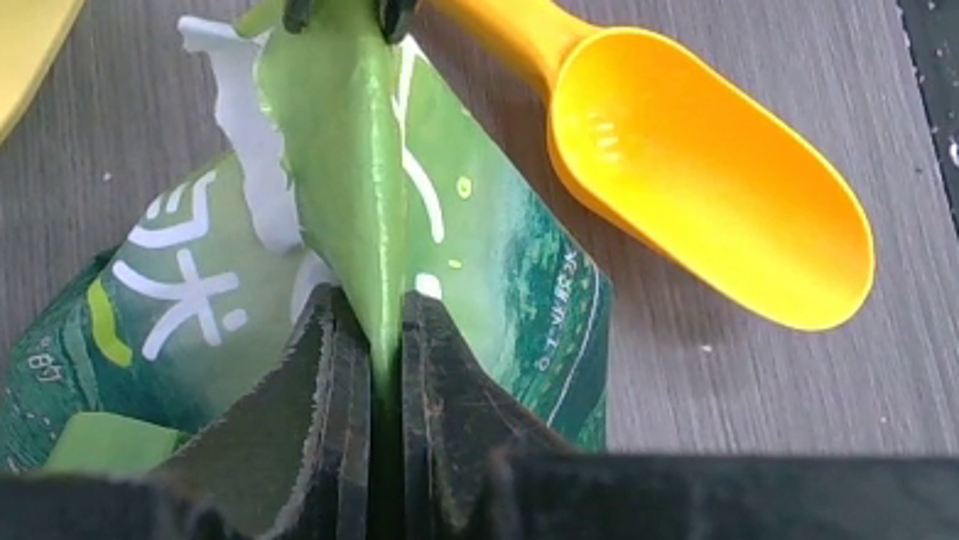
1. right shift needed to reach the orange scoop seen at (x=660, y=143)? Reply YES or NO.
YES
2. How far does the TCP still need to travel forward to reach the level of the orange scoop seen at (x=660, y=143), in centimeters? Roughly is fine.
14 centimeters.
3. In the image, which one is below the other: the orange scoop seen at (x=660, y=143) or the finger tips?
The finger tips appear below the orange scoop seen at (x=660, y=143) in the image.
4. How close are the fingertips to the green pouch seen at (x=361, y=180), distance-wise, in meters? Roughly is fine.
Around 0.03 meters to the green pouch seen at (x=361, y=180).
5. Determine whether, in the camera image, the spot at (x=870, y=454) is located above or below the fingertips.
The spot at (x=870, y=454) appears below the fingertips in the camera image.
